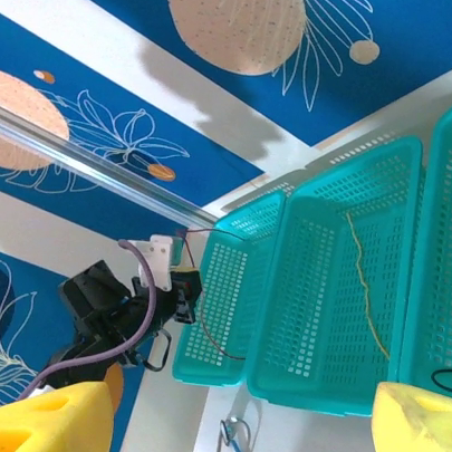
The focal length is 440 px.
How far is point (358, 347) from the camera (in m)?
0.62
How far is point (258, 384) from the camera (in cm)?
62.5
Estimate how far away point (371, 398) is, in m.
0.46
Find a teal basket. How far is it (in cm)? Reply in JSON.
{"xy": [319, 361], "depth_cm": 67.3}
